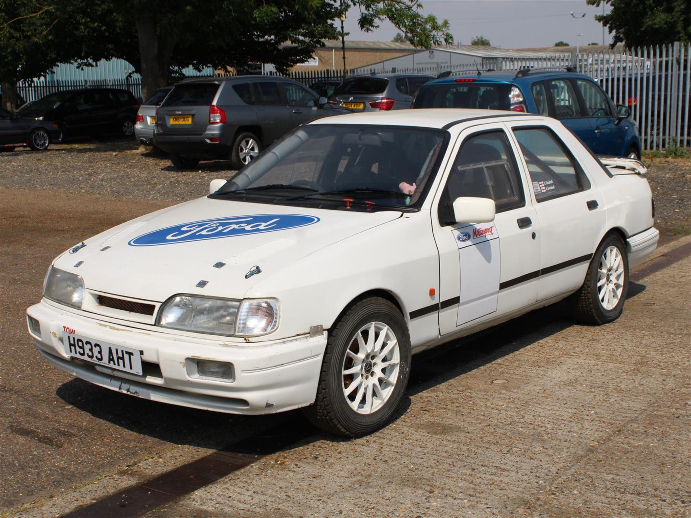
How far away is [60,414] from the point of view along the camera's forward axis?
4.55 meters

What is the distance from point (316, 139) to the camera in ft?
18.0

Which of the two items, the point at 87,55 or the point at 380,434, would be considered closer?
the point at 380,434

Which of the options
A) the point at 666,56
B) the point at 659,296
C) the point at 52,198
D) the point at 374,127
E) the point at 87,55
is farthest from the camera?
the point at 87,55

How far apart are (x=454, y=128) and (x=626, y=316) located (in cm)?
249

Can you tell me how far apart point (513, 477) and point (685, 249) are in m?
6.12

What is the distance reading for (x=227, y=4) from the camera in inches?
754

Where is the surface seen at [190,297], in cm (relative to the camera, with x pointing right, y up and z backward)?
(-72, -18, -387)

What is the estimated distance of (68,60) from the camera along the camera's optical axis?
2944 cm

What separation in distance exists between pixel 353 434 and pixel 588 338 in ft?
8.18

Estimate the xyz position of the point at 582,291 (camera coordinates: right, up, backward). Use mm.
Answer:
(1711, -233, -5992)

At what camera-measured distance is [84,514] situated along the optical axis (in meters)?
3.46

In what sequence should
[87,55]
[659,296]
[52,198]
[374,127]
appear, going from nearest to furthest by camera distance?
[374,127], [659,296], [52,198], [87,55]

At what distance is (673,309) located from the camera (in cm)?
666

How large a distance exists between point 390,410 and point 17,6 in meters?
27.0

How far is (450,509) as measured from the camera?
11.3ft

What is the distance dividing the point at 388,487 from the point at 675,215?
8537 millimetres

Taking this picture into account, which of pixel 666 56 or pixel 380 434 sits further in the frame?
pixel 666 56

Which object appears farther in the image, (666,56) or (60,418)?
(666,56)

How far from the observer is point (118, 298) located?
13.3 feet

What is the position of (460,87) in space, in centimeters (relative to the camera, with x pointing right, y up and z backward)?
(147, 219, -1056)

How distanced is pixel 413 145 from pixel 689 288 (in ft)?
11.8

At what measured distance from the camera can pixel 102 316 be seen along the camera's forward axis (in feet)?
13.5
